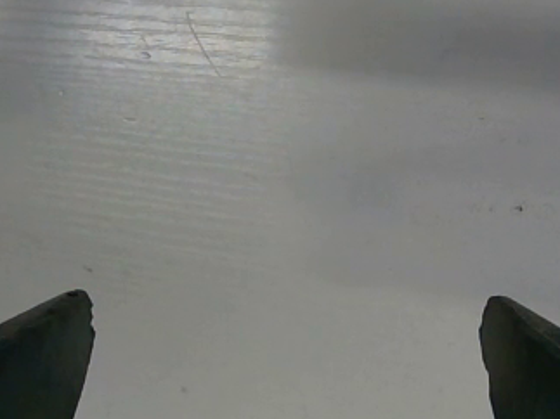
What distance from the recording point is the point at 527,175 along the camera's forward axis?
211 millimetres

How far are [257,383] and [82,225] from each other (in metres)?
0.10

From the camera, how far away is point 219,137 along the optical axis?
229mm

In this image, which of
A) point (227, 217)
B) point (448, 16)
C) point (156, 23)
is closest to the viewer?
point (448, 16)

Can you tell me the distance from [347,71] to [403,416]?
0.484 feet

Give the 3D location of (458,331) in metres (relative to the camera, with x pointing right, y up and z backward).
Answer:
(0.066, -0.045, -0.248)

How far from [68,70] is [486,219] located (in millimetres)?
147

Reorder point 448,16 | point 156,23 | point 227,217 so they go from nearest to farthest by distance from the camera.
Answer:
1. point 448,16
2. point 156,23
3. point 227,217

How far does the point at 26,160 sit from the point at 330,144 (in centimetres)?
11.2

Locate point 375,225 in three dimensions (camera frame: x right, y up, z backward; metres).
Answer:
(0.033, -0.006, -0.233)

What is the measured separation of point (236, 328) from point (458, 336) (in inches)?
3.40

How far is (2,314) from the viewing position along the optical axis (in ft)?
0.97

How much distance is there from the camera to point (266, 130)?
0.735ft

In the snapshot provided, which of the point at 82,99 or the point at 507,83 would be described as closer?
the point at 507,83

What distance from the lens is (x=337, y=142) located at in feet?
0.72

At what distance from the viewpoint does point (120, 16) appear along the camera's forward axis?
21.5cm

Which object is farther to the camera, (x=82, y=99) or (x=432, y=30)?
(x=82, y=99)

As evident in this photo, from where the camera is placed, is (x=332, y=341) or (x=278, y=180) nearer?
(x=278, y=180)

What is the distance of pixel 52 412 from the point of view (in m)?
0.13

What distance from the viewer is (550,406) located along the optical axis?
10.3 cm

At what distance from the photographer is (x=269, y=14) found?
204mm

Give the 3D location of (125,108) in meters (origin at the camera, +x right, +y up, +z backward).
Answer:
(-0.051, 0.034, -0.231)

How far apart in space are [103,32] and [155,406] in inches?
6.64
